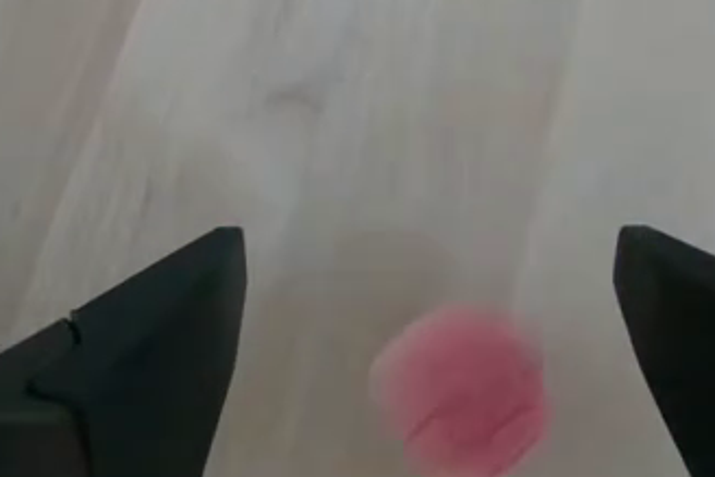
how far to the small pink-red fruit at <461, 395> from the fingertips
Distance from the fingertips to the small pink-red fruit at <461, 395>: 2.5cm.
